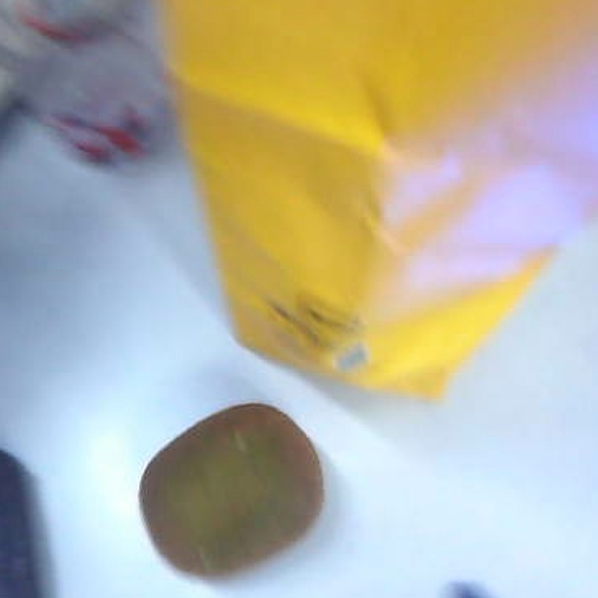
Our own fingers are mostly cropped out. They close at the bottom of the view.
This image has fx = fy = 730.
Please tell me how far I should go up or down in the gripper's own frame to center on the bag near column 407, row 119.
In the tool frame, the up-or-down offset from the tool line to the bag is 0.043 metres up.
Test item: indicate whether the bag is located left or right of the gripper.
To reach the bag, the hand has to go right.
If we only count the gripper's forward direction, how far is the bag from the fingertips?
The gripper's remaining advance to be level with the bag is 0.065 metres.
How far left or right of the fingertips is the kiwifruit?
Lining my fingers up with the kiwifruit takes a sideways move of 0.004 metres to the right.
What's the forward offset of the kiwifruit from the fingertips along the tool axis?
Moving straight along its axis, the tool tip reaches the level of the kiwifruit after 0.140 metres.
